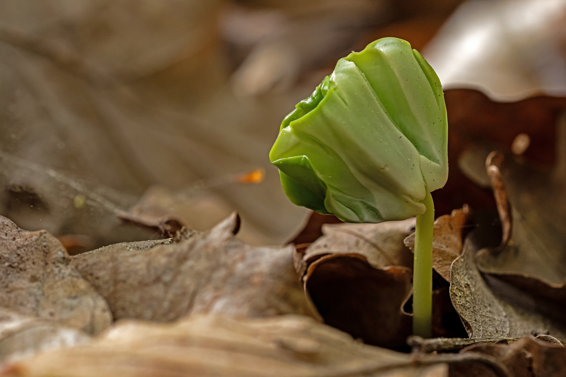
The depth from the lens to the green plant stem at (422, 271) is 9.7 centimetres.
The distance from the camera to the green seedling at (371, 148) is 9.2 centimetres.
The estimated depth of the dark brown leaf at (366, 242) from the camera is 12.3 centimetres.
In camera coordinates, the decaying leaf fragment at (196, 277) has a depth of 9.1 centimetres.
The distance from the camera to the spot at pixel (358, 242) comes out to 12.4 centimetres.
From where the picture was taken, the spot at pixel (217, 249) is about 9.3 centimetres away.
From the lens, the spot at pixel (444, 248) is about 11.5 centimetres away.
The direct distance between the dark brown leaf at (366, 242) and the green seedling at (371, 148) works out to 3.4 centimetres.
